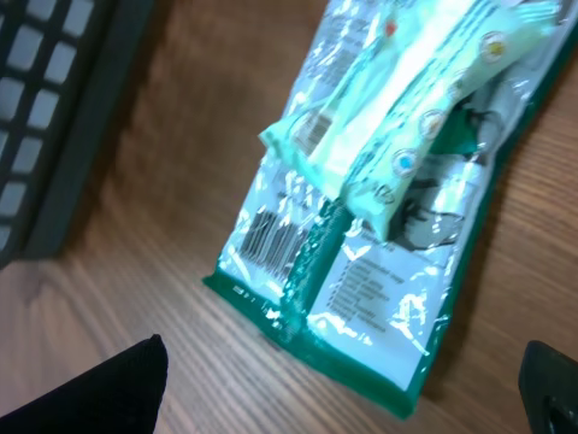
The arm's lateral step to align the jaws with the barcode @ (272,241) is 4 cm left.
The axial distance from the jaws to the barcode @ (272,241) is 12 cm.
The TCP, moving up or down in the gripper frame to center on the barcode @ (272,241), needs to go 3 cm down.
